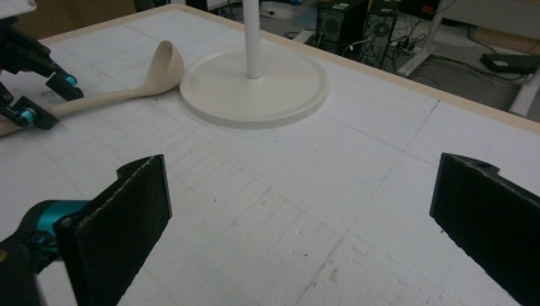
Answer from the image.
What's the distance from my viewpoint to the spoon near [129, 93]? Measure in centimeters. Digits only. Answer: 36.7
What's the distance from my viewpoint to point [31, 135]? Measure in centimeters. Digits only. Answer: 32.0
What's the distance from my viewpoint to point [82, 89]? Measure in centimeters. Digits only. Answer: 39.2
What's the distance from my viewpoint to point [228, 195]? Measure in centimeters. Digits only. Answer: 25.8
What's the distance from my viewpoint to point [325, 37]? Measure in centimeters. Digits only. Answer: 168.1
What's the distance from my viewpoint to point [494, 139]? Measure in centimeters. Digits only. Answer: 31.6
